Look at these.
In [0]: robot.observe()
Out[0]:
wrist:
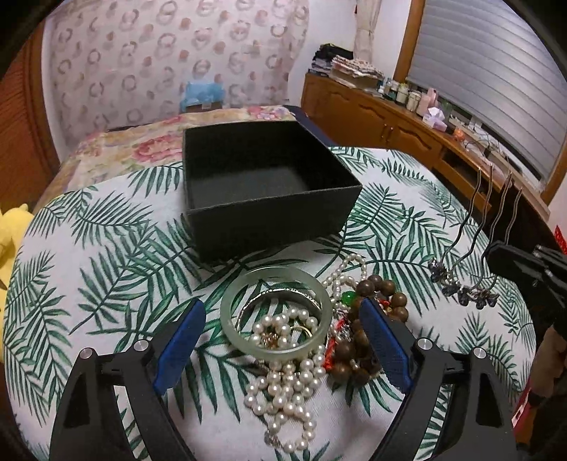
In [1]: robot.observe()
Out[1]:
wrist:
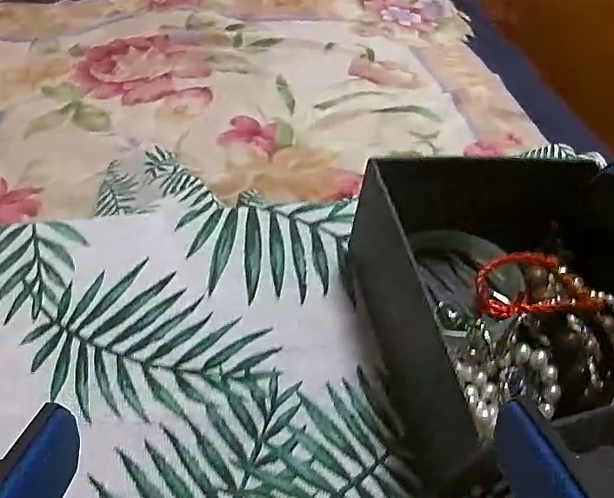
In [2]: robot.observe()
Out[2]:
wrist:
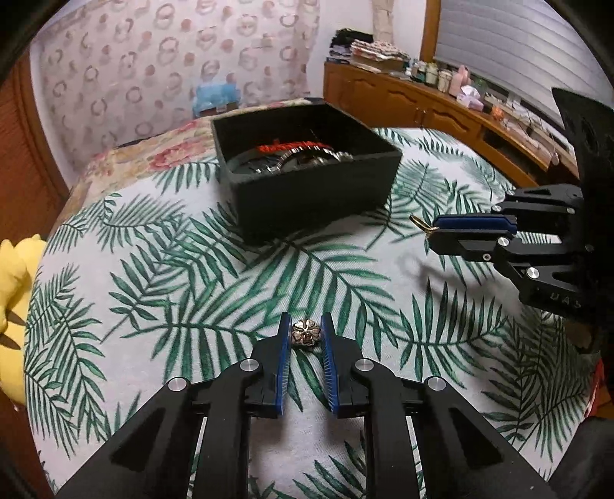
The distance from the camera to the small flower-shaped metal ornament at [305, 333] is 0.13 m.
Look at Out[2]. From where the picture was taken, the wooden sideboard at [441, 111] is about 0.95 m away.
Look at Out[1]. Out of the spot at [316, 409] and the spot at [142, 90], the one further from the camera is the spot at [142, 90].
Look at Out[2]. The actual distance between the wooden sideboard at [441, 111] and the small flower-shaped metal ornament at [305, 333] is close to 1.40 m.
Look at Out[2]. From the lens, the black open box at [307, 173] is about 0.14 m away.
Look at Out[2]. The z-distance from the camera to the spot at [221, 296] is 0.14 m.
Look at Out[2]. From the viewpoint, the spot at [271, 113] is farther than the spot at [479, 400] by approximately 0.10 m.
